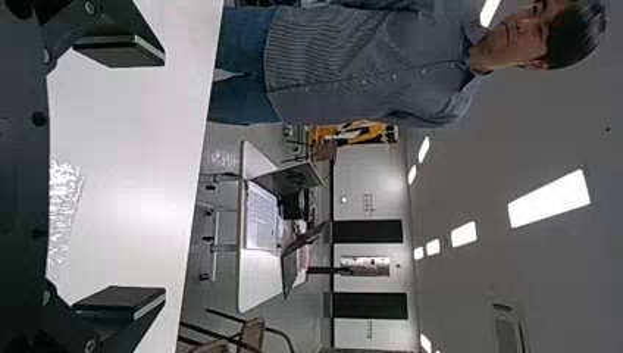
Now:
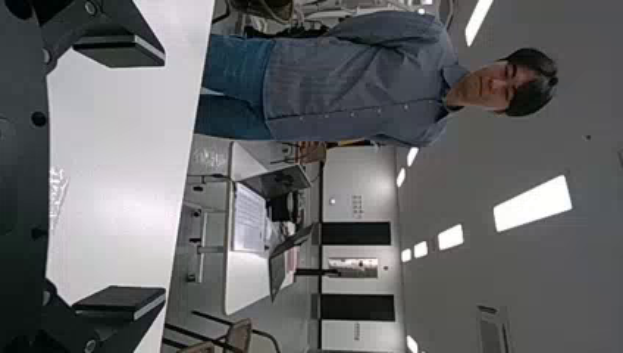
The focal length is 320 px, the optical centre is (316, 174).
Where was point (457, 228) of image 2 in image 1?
[470, 225]
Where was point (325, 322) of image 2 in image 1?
[338, 321]
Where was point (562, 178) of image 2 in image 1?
[579, 173]
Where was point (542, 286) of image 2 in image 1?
[560, 283]
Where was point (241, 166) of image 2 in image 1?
[252, 165]
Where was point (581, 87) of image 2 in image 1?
[599, 78]
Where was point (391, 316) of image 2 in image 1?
[404, 315]
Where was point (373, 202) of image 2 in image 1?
[385, 200]
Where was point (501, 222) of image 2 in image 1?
[516, 218]
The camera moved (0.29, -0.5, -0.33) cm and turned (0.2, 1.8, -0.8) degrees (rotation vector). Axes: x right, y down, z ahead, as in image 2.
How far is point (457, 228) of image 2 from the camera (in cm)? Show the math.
Same point in image 1: (470, 225)
Lens distortion: small
Corrected for the turn = (470, 225) rotated by (-0.2, -1.8, 0.8) degrees = (457, 227)
Parallax in y = 227 - 228 = -1 px, too small to triangulate
Estimated depth ≈ 466.0 cm
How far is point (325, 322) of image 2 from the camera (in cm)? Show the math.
Same point in image 1: (338, 321)
Lens distortion: small
Corrected for the turn = (338, 321) rotated by (-0.2, -1.8, 0.8) degrees = (326, 322)
Parallax in x = 326 - 325 = 1 px, too small to triangulate
Estimated depth ≈ 791.6 cm
